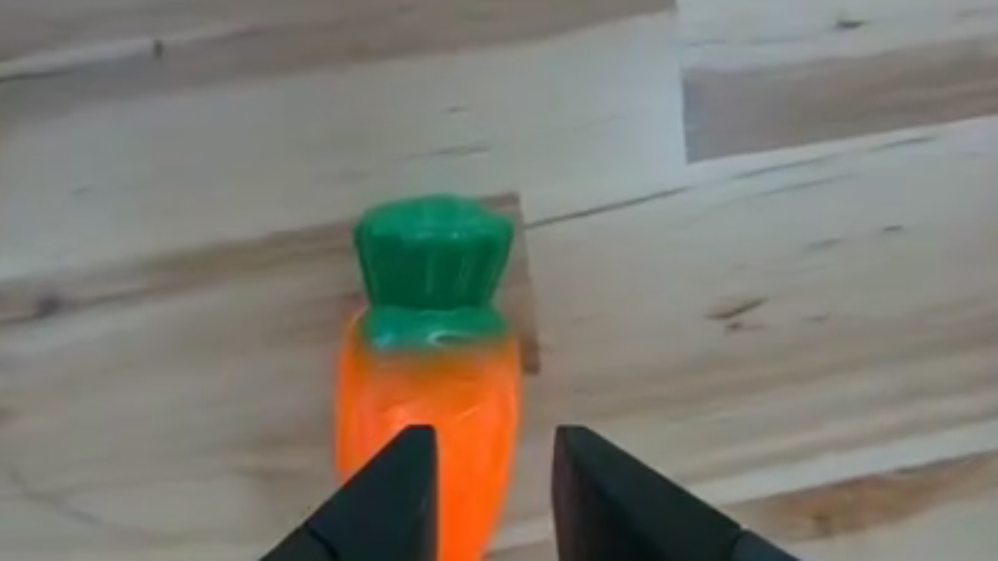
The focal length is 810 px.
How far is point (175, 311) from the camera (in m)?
0.193
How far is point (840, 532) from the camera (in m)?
0.233
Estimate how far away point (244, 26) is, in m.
0.177
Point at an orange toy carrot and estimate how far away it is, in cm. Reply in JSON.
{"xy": [433, 371], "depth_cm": 16.8}
